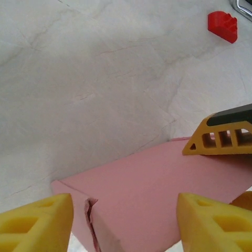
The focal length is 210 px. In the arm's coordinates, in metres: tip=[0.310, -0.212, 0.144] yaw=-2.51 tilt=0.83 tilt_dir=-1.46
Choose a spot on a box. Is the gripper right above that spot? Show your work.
Box: at (158, 178)
Going straight down, the gripper lands at: (106, 200)
Error right in the picture ≈ 0.035 m
Error up in the picture ≈ 0.010 m
Picture right, in the arm's axes = (cos(yaw), sin(yaw)) = (cos(-2.51), sin(-2.51)) = (-0.807, -0.590)
Picture up, in the arm's axes = (-sin(yaw), cos(yaw)) = (0.590, -0.807)
Move = error right × picture right + error up × picture up = 0.035 × (-0.807, -0.590) + 0.010 × (0.590, -0.807) = (-0.022, -0.029) m
Goal = tip + move = (0.310, -0.212) + (-0.022, -0.029) = (0.288, -0.241) m
Distance to move = √((-0.022)² + (-0.029)²) = 0.036 m
Lined up (within 0.02 m)? 0.036 ≥ 0.02, so no
